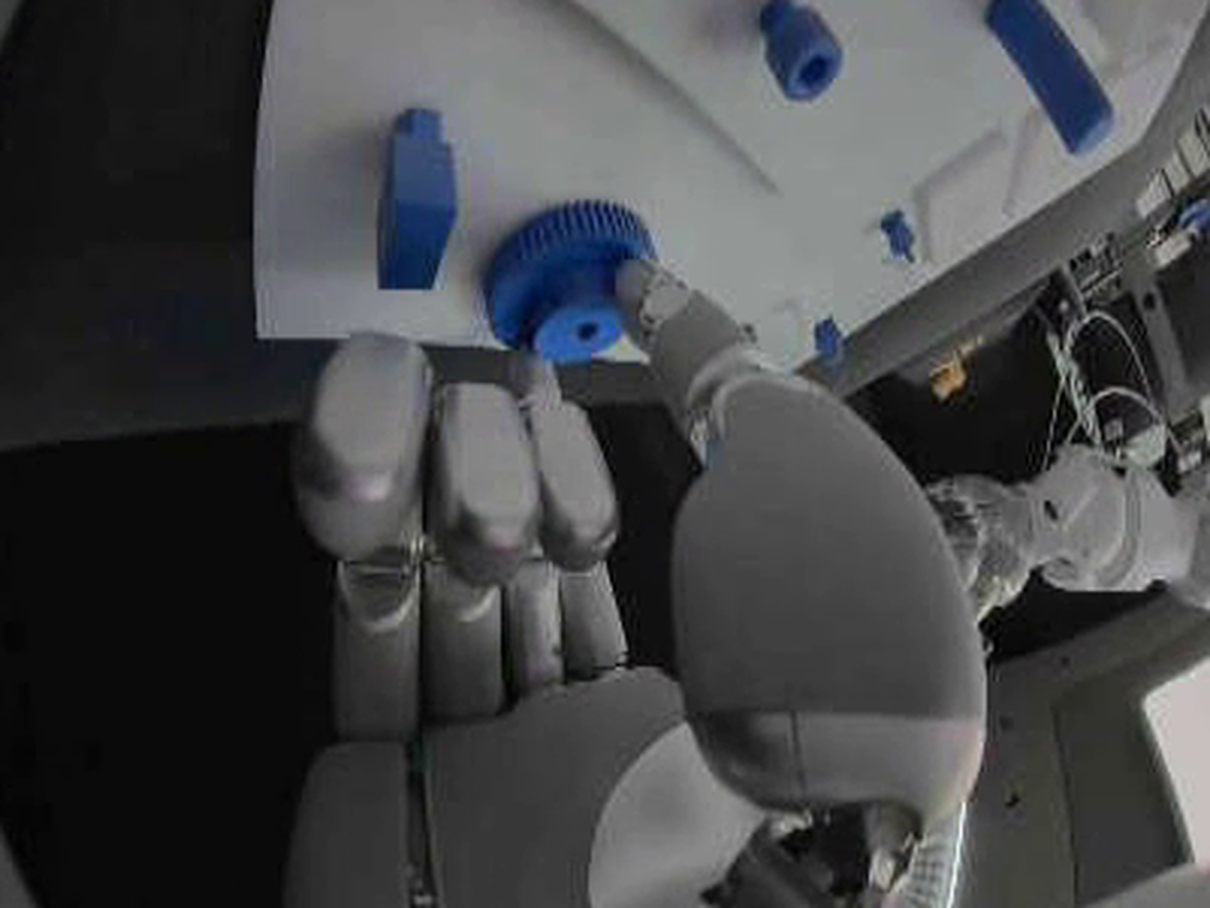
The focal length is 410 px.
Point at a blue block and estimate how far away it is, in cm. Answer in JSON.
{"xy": [414, 206], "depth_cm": 6.2}
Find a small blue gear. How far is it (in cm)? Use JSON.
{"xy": [550, 288], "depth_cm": 12.6}
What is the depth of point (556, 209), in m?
0.11
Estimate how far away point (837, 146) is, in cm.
11.0
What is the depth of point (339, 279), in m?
0.10
